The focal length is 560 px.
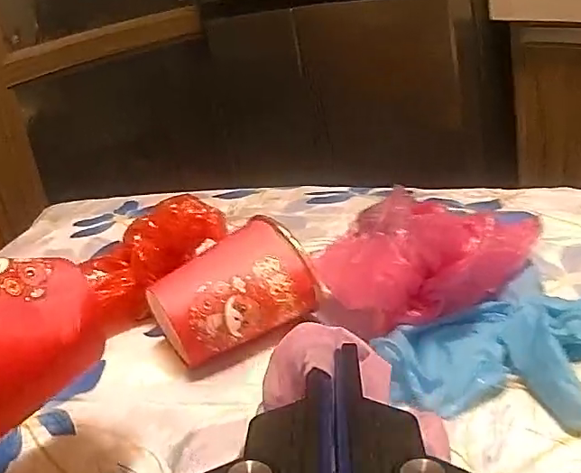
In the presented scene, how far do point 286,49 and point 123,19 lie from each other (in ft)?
1.525

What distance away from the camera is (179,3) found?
134.4 cm

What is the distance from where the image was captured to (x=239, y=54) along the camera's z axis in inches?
47.75

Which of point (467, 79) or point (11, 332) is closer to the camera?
point (11, 332)

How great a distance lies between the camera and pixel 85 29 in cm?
119.4

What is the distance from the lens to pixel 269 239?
320 millimetres

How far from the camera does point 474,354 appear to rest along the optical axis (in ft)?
0.832

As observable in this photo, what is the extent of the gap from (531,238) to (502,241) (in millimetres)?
31

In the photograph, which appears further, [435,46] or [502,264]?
[435,46]

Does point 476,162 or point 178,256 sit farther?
point 476,162

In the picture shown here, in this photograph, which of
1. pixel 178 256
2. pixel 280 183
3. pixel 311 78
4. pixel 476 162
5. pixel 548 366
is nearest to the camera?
pixel 548 366

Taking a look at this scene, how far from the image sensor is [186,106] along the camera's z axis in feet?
4.593

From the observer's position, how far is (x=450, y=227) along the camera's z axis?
257mm

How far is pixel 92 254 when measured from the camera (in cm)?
48.8

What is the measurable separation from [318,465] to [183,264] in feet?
0.880

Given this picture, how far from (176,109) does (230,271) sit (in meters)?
1.163

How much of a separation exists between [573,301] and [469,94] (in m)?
0.671

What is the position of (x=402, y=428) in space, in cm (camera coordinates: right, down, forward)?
(2.0, 3.5, 9.7)

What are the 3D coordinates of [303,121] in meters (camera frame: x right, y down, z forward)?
(0.026, -0.239, 1.144)

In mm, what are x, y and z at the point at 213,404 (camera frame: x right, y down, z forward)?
(-41, 88, 282)

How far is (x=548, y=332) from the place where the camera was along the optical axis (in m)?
0.235

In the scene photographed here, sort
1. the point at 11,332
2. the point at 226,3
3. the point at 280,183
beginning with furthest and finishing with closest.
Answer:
1. the point at 280,183
2. the point at 226,3
3. the point at 11,332

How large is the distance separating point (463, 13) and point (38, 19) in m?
0.907
